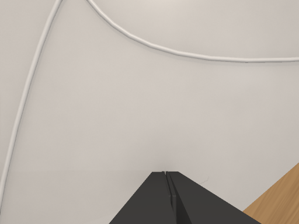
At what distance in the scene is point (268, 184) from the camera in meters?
0.145

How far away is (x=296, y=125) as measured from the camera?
5.60 inches

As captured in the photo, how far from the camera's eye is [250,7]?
130mm

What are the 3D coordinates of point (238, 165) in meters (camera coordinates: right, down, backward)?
(0.067, 0.040, -0.141)

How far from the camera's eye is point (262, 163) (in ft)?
0.469

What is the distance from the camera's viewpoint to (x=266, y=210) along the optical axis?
14.8 centimetres

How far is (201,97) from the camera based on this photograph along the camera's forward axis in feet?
0.438

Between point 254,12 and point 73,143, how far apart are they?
0.156 metres

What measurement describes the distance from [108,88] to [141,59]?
0.030 metres

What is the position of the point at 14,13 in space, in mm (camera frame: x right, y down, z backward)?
(-85, -62, -117)

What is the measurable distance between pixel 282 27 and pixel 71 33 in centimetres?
14.7

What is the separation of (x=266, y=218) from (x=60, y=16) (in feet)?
0.696

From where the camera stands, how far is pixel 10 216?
13.0 cm

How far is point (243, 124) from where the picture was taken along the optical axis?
0.454 ft

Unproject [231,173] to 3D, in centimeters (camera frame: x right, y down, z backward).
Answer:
(6.2, 4.7, -14.1)

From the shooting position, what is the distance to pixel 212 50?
0.429 ft
